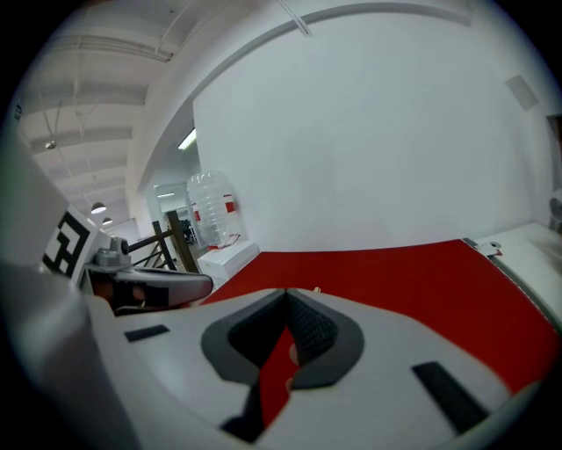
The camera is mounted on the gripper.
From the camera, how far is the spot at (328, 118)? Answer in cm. About 50.0 cm.
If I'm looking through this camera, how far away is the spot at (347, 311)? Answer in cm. I'd say 6.1 cm.
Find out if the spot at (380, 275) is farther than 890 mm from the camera no
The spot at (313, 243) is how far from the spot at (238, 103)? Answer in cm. Close to 98.0 cm.
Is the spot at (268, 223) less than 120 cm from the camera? yes
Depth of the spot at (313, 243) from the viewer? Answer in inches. I'd estimate 28.1 in.
